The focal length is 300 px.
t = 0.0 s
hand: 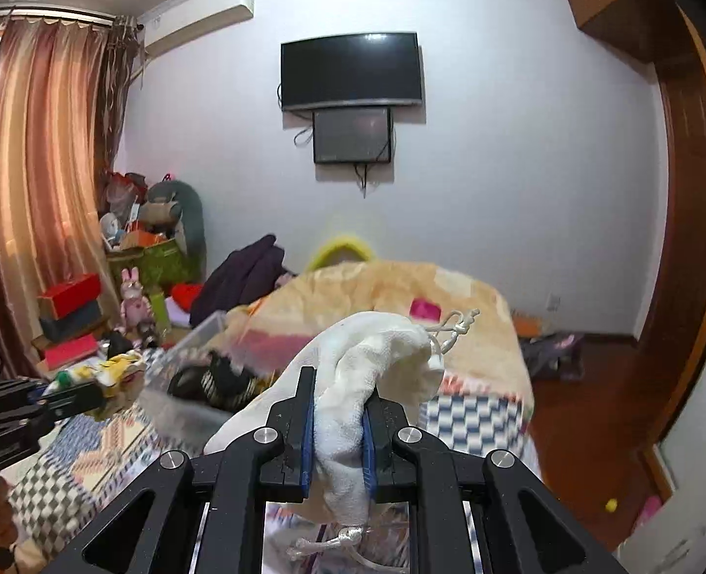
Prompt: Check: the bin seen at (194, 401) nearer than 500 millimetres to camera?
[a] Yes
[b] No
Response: [a]

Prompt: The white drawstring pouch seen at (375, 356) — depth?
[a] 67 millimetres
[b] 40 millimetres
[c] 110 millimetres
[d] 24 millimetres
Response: [c]

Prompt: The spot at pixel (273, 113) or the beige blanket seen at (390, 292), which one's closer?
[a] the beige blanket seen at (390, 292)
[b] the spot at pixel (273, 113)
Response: [a]

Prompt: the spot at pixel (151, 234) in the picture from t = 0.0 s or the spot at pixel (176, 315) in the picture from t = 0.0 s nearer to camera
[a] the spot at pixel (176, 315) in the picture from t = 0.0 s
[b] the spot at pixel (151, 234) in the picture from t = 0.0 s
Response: [a]

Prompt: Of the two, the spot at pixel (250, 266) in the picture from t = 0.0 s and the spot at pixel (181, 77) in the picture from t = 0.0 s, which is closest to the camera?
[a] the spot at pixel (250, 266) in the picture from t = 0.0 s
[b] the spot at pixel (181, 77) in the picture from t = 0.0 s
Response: [a]

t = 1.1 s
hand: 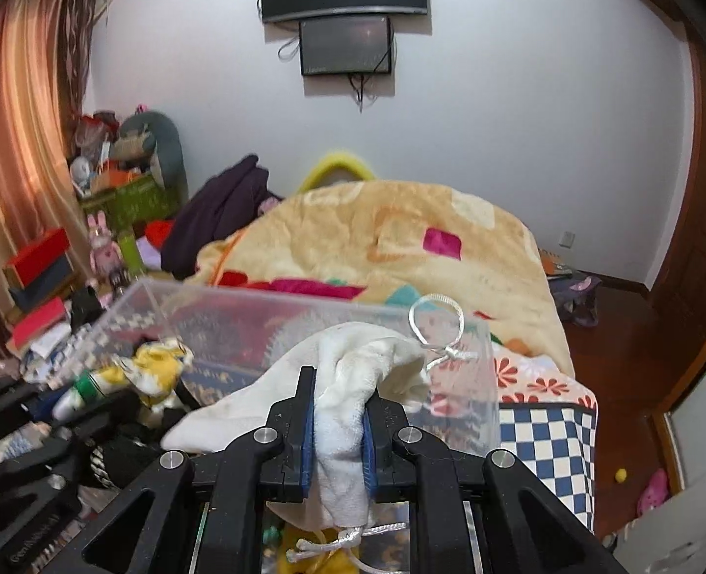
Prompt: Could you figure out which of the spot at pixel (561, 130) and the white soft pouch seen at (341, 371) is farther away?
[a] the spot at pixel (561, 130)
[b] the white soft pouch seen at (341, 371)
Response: [a]

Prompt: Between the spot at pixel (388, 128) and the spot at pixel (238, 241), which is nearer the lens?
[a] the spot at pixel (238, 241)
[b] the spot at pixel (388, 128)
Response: [a]

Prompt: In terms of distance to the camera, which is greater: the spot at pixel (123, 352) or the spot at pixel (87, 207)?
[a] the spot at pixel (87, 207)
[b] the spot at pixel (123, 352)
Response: [a]

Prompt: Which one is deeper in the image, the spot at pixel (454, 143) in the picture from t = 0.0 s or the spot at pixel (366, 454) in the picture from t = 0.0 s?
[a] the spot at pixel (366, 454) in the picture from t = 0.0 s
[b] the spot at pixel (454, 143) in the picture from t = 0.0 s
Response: [b]

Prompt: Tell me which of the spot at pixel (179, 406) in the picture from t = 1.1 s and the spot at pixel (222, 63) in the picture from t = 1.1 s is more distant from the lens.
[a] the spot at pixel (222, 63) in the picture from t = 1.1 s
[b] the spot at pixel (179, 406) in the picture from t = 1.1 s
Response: [a]

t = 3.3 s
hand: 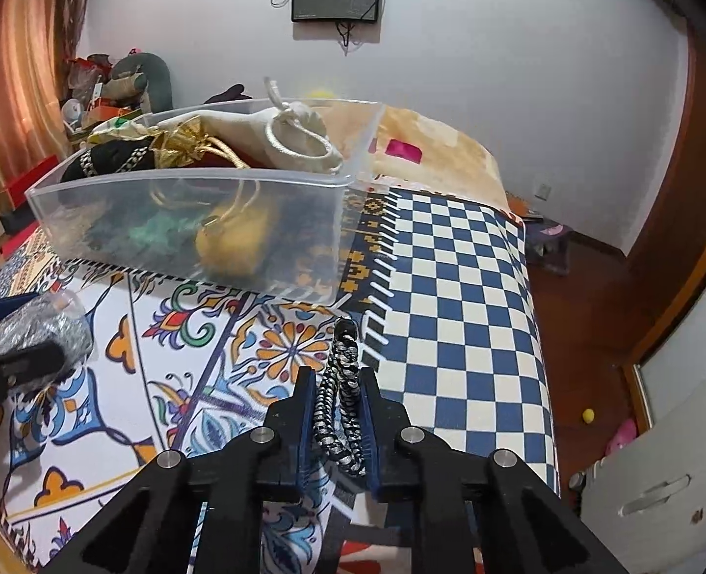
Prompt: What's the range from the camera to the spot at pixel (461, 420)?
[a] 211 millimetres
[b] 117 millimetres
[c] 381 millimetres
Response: [b]

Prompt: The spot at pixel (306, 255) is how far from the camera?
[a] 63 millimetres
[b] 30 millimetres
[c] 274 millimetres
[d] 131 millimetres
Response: [d]

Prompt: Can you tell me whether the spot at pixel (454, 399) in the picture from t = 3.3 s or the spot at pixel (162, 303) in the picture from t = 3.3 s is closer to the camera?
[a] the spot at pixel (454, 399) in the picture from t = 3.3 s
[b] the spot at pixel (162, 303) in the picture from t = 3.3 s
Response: [a]

